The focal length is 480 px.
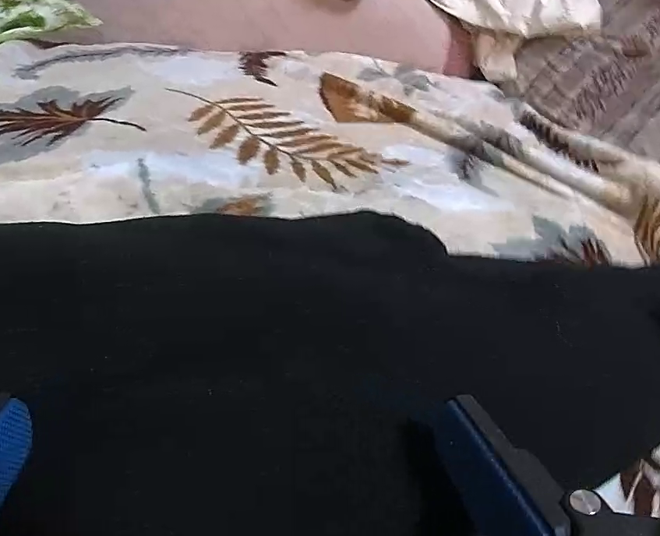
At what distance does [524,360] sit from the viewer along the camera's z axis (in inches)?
6.36

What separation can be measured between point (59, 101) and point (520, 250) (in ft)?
1.10

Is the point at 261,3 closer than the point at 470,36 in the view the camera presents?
Yes

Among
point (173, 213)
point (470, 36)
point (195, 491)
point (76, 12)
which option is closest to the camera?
point (195, 491)

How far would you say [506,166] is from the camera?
0.42 meters

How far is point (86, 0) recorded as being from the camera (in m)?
0.47

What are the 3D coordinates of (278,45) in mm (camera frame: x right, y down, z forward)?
(-61, -306, 610)

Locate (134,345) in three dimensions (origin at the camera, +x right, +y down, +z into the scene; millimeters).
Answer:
(-51, 21, 118)

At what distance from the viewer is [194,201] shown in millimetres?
220

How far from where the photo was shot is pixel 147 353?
0.385ft

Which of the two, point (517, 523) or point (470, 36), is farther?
point (470, 36)

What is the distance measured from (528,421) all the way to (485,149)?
1.118ft

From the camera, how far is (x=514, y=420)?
0.14 meters

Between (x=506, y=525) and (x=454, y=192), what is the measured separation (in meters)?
0.29

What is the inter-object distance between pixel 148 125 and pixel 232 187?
0.296 feet

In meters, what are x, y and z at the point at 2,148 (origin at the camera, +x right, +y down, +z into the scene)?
(-0.181, -0.069, 0.219)

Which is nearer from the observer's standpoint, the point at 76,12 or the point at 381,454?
the point at 381,454

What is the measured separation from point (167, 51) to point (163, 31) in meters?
0.10

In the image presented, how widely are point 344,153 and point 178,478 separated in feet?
0.91

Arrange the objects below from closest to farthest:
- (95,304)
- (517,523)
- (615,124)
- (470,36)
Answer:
1. (517,523)
2. (95,304)
3. (615,124)
4. (470,36)

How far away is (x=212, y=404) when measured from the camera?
11.2 cm

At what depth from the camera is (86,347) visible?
11.3cm

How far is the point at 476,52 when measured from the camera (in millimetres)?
757
